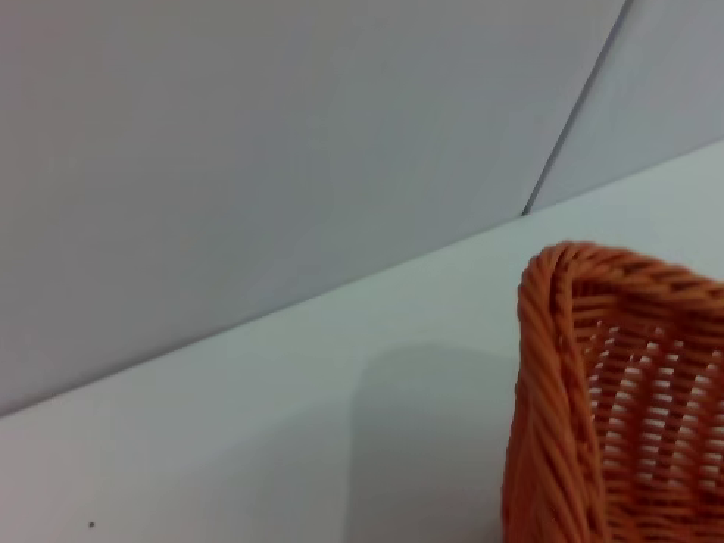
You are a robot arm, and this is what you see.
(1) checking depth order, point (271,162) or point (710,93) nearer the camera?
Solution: Point (271,162)
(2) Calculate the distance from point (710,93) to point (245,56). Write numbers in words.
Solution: Thirteen inches
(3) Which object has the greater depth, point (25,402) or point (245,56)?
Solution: Point (25,402)
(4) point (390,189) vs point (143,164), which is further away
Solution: Point (390,189)
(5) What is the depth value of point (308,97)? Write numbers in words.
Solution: Eleven inches
